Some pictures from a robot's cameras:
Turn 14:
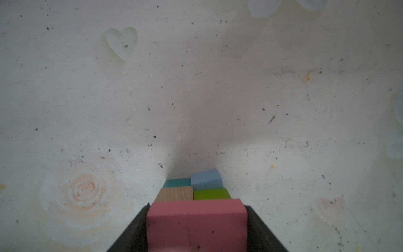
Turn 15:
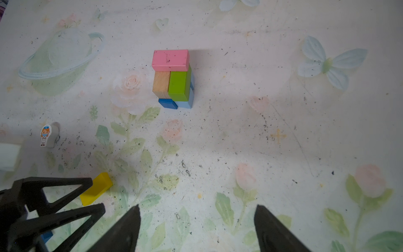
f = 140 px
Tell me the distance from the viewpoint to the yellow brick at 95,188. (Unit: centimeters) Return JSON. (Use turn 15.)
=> {"answer_cm": 28}
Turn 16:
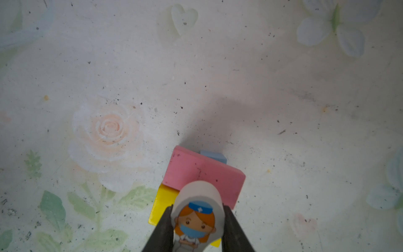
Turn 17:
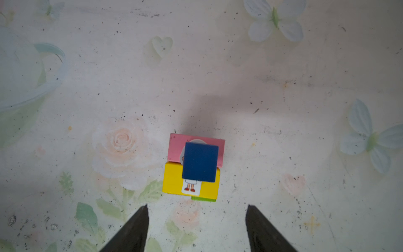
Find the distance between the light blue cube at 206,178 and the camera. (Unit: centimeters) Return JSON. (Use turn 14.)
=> {"answer_cm": 14}
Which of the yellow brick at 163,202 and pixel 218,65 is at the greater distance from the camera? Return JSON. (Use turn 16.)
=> {"answer": "pixel 218,65"}
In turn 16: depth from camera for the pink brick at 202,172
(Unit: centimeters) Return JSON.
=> {"answer_cm": 11}
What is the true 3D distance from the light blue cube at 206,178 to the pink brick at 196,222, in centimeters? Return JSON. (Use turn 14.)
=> {"answer_cm": 5}
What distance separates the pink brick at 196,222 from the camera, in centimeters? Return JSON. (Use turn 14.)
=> {"answer_cm": 8}
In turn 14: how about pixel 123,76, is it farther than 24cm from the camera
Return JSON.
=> {"answer": false}
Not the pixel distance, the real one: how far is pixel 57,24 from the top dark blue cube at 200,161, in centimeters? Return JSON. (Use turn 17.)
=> {"answer_cm": 32}
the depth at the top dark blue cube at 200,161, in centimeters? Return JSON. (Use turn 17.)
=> {"answer_cm": 12}
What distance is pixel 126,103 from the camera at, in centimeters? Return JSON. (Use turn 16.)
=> {"answer_cm": 18}
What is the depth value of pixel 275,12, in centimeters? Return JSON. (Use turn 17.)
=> {"answer_cm": 23}
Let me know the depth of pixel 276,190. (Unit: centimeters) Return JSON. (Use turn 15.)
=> {"answer_cm": 24}
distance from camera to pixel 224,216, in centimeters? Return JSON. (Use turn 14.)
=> {"answer_cm": 9}
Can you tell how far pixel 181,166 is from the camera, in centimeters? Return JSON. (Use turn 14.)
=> {"answer_cm": 16}
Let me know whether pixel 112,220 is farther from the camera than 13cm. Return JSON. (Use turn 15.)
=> {"answer": true}
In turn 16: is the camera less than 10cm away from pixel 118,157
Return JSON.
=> {"answer": false}
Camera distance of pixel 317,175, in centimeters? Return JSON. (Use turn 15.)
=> {"answer_cm": 23}
